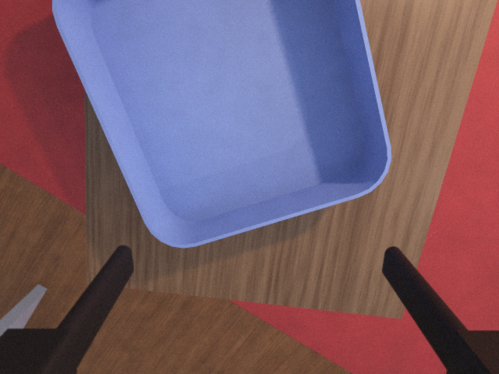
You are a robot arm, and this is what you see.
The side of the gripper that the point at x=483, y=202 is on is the right.
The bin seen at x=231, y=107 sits 25.0 cm from the gripper's fingertips.
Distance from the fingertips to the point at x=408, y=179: 30.5 cm.
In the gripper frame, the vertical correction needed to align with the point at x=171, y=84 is 6.2 cm up.
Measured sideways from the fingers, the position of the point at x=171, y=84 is 8.5 cm to the left.
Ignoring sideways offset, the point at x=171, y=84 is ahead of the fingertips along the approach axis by 24.7 cm.
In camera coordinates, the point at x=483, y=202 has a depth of 39.7 cm.
